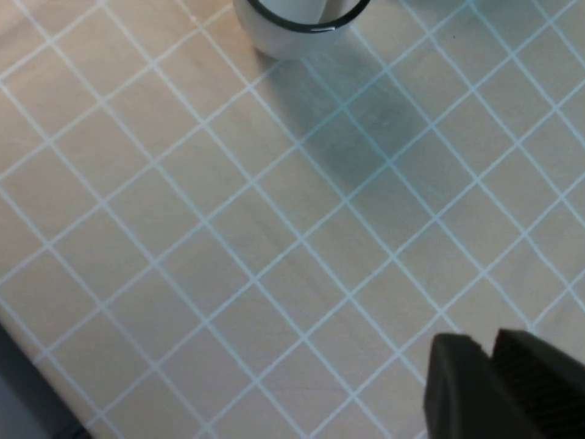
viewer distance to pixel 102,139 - 13.3 inches.
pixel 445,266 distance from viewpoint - 14.4 inches.
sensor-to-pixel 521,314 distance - 14.7 inches.
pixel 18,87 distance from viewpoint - 13.0 inches.
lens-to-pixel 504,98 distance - 15.2 inches.
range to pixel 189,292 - 13.2 inches.
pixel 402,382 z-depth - 13.9 inches.
